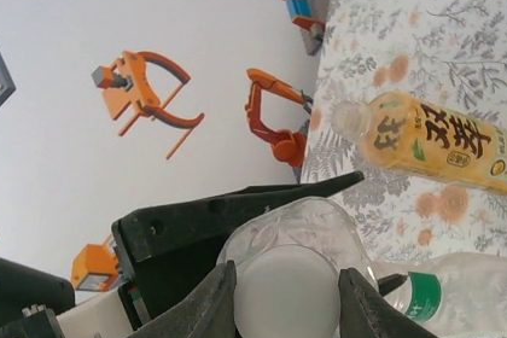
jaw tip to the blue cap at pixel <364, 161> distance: blue cap not visible
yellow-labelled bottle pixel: <443, 143>
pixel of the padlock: not in this picture
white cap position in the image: <286, 314>
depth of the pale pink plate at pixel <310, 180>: can't see any pale pink plate
